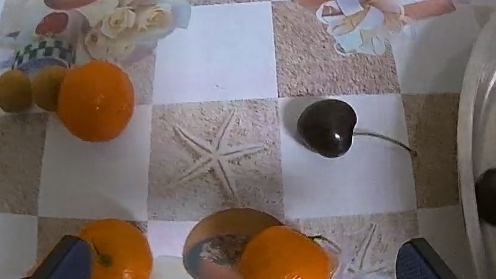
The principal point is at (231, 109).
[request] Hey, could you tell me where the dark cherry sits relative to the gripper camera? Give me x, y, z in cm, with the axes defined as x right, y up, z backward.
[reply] (3.8, 0.2, -16.2)
